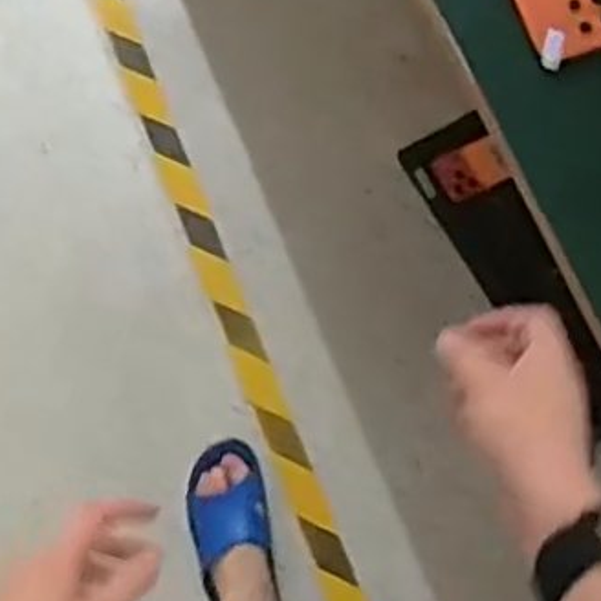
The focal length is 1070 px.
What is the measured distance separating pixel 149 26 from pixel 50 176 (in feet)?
0.90

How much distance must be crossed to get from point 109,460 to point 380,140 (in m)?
0.61

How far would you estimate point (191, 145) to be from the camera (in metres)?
1.53

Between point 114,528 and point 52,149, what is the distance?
100.2cm

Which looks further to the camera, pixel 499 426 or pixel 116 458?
pixel 116 458

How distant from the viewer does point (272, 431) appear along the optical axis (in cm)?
141.1

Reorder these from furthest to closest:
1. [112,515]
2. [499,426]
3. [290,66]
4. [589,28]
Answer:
[290,66]
[589,28]
[112,515]
[499,426]

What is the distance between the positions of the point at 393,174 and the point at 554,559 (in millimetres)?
1144

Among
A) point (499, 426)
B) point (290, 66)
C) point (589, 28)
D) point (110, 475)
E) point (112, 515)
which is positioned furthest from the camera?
point (290, 66)

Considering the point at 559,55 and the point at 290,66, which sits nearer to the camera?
the point at 559,55

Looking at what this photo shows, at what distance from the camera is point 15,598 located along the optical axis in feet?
1.85

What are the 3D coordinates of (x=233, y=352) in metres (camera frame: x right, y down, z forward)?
(-0.089, 0.069, 1.438)

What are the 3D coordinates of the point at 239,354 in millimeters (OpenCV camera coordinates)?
(-81, 71, 1438)

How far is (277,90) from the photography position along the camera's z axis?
1688mm

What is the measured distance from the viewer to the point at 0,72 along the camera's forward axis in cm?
157.5

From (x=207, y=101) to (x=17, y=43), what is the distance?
0.31m

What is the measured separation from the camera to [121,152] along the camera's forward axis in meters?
1.52

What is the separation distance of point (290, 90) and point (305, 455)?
60.2 cm

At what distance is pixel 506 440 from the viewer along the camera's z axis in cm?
51.9

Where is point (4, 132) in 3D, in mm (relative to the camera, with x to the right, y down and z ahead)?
(-427, -243, 1547)

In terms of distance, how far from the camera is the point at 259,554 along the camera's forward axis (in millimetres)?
1301

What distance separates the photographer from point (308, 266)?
1686 millimetres
